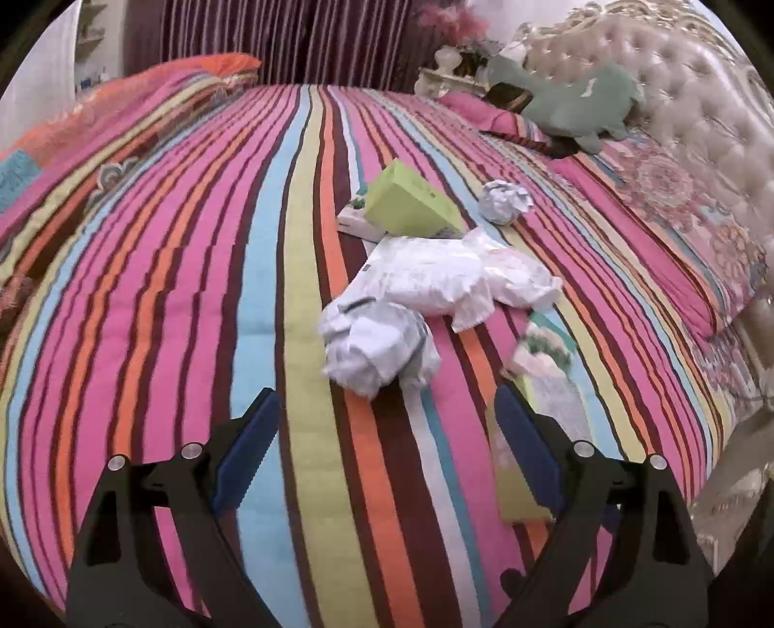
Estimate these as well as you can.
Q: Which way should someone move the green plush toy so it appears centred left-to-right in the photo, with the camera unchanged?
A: left
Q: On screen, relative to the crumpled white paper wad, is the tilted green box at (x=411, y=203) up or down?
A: up
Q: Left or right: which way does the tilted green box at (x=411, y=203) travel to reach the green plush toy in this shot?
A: right
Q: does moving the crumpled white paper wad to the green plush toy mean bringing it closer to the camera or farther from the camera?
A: farther
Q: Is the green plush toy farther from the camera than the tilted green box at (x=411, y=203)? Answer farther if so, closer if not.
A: farther
